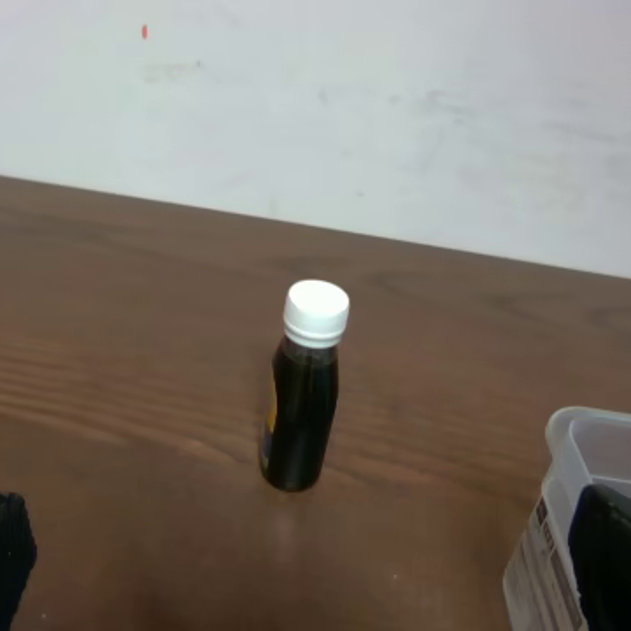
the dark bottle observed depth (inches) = 10
